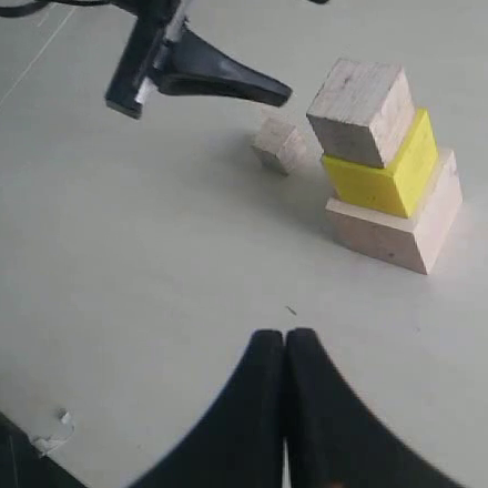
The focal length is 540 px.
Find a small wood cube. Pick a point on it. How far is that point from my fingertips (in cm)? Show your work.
Where the fingertips would meet: at (284, 370), depth ~ 12.0 cm
Small wood cube: at (362, 111), depth ~ 34.7 cm
Ahead = object depth - fingertip depth = 34.7 - 12.0 = 22.7 cm
Right of the fingertips ~ 5.2 cm
Down from the fingertips ~ -10.0 cm
Straight-line distance = sqrt(ahead**2 + right**2 + down**2) = sqrt(22.7**2 + 5.2**2 + (-10.0)**2) = 25.3 cm
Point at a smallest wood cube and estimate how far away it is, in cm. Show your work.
Position in the image: (277, 144)
Edges: (258, 132), (300, 160)
Size in the image = sqrt((300 - 258)**2 + (160 - 132)**2) = 50 px
Physical size ~ 5.4 cm
Depth = focal length * physical size / size in the image = 540 * 5.4 / 50 = 58.3 cm
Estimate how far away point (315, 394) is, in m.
0.088
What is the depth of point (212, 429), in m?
0.078
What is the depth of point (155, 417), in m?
0.506
